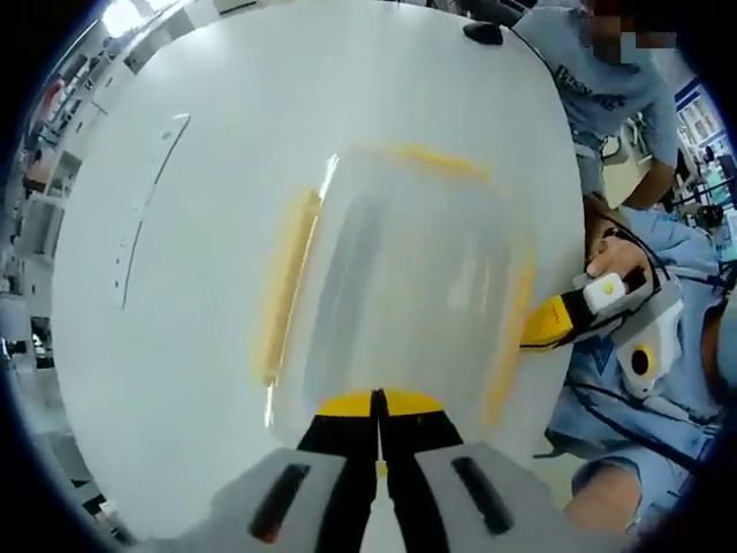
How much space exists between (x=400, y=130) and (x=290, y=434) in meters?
0.325

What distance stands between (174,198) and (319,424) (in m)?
0.304

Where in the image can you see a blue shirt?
(595, 364)

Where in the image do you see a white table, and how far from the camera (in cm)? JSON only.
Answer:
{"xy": [196, 265], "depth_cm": 20.3}

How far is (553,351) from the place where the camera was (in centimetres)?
20.2

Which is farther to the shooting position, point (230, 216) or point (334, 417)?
point (230, 216)

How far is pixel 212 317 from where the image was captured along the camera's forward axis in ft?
0.648

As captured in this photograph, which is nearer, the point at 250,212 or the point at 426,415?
the point at 426,415

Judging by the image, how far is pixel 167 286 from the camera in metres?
0.199

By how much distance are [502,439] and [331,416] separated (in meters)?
0.229

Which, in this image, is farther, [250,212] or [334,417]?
[250,212]

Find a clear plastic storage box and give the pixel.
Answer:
(402, 287)

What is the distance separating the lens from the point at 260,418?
188 mm

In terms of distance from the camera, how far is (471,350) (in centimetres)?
20.0

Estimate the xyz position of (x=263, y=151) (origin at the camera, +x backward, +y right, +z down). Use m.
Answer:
(-0.218, -0.121, -0.133)

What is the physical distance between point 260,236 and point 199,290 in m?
0.089

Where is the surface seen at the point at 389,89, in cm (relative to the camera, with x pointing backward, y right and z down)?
(-23.0, 1.7, -22.4)

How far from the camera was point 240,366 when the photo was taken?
0.634ft

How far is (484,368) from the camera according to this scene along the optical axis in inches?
7.83

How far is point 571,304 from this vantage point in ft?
0.469
